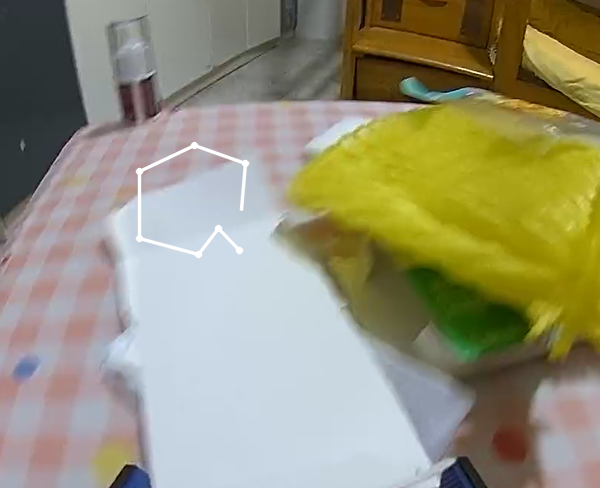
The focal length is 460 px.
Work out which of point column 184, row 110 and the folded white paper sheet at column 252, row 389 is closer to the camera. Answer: The folded white paper sheet at column 252, row 389.
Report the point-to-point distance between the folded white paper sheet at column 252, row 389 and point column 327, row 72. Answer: 199.0cm.
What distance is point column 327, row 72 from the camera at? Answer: 195.7cm.
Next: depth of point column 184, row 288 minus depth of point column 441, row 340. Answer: 4.2cm.
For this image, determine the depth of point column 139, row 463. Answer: 13.6cm.
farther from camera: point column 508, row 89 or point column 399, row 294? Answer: Point column 508, row 89.
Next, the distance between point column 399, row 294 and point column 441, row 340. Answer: 3.5cm.
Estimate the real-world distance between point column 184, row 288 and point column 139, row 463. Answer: 7.8cm.
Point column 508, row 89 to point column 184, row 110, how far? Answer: 107.4cm.
